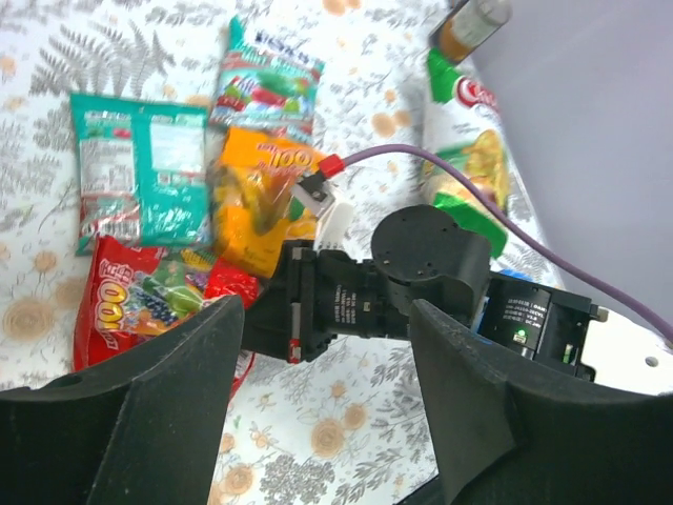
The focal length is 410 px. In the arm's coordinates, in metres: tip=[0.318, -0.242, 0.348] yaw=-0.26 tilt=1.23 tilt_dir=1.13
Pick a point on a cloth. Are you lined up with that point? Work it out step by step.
Cloth: pixel (330, 430)
Going straight down, the gripper lands at: (185, 357)
Gap right in the image ≈ 0.169 m
Gap up in the image ≈ -0.076 m
Image right, in the arm's axes = (cos(yaw), sin(yaw)) = (cos(-0.26), sin(-0.26)) = (0.966, -0.257)
Image up, in the arm's axes = (-sin(yaw), cos(yaw)) = (0.257, 0.966)
Move = gap right × image right + gap up × image up = 0.169 × (0.966, -0.257) + (-0.076) × (0.257, 0.966) = (0.144, -0.117) m
New position = tip + move = (0.318, -0.242) + (0.144, -0.117) = (0.462, -0.359) m
Length of the move = √(0.144² + (-0.117)²) = 0.186 m
Lined up (within 0.02 m)? 0.186 ≥ 0.02, so no
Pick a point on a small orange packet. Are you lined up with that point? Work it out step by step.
Small orange packet: pixel (258, 215)
Going straight down, the gripper lands at: (185, 357)
Gap right in the image ≈ 0.049 m
Gap up in the image ≈ 0.144 m
Image right, in the arm's axes = (cos(yaw), sin(yaw)) = (cos(-0.26), sin(-0.26)) = (0.966, -0.257)
Image up, in the arm's axes = (-sin(yaw), cos(yaw)) = (0.257, 0.966)
Move = gap right × image right + gap up × image up = 0.049 × (0.966, -0.257) + 0.144 × (0.257, 0.966) = (0.084, 0.127) m
New position = tip + move = (0.318, -0.242) + (0.084, 0.127) = (0.402, -0.115) m
Length of the move = √(0.084² + 0.127²) = 0.152 m
Lined up (within 0.02 m)? 0.152 ≥ 0.02, so no
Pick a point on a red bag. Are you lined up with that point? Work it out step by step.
Red bag: pixel (143, 289)
Going straight down, the gripper lands at: (185, 357)
Gap right in the image ≈ -0.052 m
Gap up in the image ≈ 0.051 m
Image right, in the arm's axes = (cos(yaw), sin(yaw)) = (cos(-0.26), sin(-0.26)) = (0.966, -0.257)
Image up, in the arm's axes = (-sin(yaw), cos(yaw)) = (0.257, 0.966)
Move = gap right × image right + gap up × image up = -0.052 × (0.966, -0.257) + 0.051 × (0.257, 0.966) = (-0.037, 0.063) m
New position = tip + move = (0.318, -0.242) + (-0.037, 0.063) = (0.281, -0.179) m
Length of the move = √((-0.037)² + 0.063²) = 0.073 m
Lined up (within 0.02 m)? 0.073 ≥ 0.02, so no
